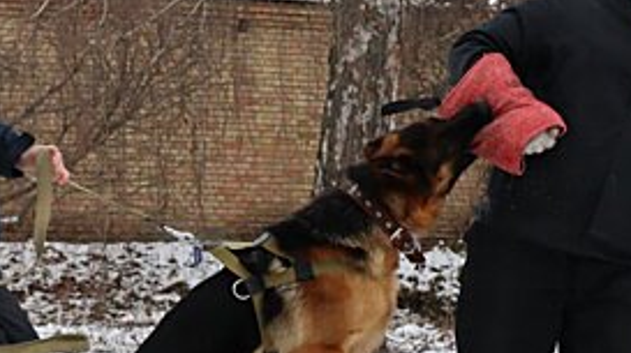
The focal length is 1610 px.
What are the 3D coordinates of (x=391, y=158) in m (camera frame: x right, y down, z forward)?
(0.23, -0.06, 4.97)

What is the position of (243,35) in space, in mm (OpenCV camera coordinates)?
(-888, -1744, 20048)

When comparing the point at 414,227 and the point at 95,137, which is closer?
the point at 414,227

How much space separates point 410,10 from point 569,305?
403 inches

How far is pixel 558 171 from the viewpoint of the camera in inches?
186

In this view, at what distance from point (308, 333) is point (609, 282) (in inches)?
35.4

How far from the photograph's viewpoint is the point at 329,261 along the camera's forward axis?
189 inches

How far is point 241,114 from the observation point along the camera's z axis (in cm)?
2051

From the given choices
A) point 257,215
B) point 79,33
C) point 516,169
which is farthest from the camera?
point 257,215

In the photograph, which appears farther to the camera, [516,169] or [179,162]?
[179,162]

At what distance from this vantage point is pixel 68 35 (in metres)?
17.9

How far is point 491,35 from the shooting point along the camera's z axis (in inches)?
188

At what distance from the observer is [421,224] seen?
5008 millimetres

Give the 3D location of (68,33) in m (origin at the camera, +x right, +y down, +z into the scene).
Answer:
(-2.72, -1.58, 17.81)

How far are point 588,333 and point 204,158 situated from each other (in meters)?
15.4

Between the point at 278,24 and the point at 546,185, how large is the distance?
52.8ft

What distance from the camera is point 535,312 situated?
4.77 meters

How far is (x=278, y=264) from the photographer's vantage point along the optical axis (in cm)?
479

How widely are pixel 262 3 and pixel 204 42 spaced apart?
2747mm

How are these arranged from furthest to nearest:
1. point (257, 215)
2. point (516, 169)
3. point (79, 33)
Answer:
point (257, 215)
point (79, 33)
point (516, 169)

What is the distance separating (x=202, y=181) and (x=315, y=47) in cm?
255

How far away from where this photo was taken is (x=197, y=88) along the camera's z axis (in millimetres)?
18683

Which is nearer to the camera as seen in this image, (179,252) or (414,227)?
(414,227)
